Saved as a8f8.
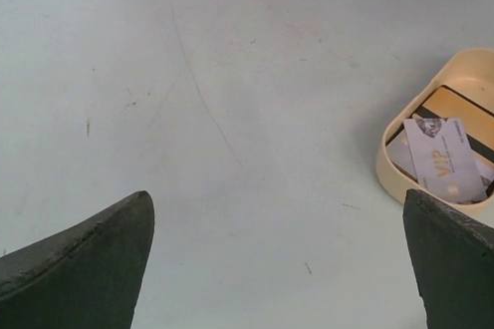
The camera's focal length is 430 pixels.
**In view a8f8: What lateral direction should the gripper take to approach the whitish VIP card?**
Right

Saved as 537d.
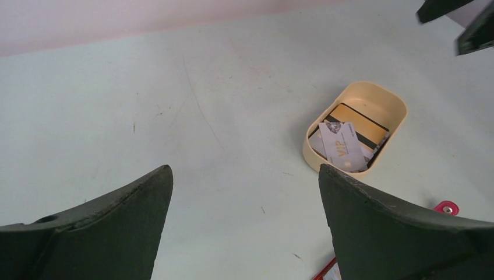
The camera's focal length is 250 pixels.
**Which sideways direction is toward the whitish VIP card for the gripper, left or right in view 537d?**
Right

